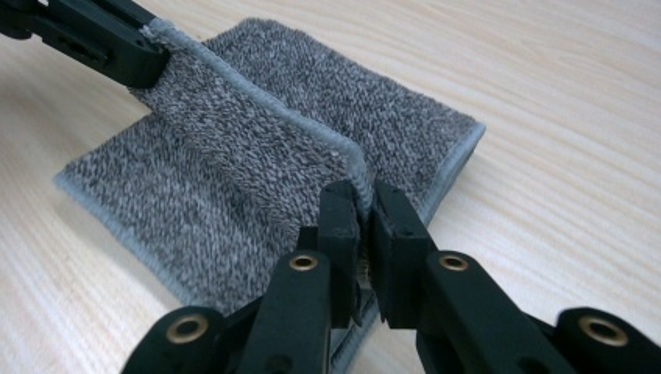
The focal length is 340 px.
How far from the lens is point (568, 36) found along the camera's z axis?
0.773 ft

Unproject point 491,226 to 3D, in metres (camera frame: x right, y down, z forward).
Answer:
(0.073, 0.017, 0.151)

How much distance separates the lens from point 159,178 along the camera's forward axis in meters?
0.139

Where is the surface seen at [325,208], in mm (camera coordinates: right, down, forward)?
(-1, 5, 84)

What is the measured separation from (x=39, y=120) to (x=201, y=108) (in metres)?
0.132

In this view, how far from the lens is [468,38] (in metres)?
0.232

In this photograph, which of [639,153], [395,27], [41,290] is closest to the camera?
[41,290]

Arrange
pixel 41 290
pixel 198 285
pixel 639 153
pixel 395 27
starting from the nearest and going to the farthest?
pixel 198 285 → pixel 41 290 → pixel 639 153 → pixel 395 27

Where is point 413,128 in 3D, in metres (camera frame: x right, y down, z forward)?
(0.031, -0.022, 0.125)

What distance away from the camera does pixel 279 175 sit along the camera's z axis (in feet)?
0.340

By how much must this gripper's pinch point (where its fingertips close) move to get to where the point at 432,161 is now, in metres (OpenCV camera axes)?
(0.026, -0.017, 0.002)

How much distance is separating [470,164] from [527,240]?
0.147ft

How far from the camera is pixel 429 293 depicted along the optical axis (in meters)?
0.068

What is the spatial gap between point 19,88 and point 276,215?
205mm

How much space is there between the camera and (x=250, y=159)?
0.109 metres

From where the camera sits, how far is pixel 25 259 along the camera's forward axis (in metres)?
0.140

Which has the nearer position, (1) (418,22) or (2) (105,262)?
(2) (105,262)

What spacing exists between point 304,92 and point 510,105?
0.406 ft

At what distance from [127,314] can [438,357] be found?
0.389 ft

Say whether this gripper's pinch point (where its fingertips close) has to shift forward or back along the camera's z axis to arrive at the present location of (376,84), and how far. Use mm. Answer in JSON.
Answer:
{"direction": "forward", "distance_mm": 37}

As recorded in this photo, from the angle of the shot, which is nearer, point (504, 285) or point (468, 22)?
point (504, 285)

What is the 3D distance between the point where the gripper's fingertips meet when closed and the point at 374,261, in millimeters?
28

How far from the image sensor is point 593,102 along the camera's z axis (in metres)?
0.198

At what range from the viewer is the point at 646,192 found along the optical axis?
0.535 ft

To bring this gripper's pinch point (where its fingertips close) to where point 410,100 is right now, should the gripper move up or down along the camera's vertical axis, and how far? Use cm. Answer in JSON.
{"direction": "up", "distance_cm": 4.4}

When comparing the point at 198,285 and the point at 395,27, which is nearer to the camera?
the point at 198,285

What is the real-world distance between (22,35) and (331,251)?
0.139m
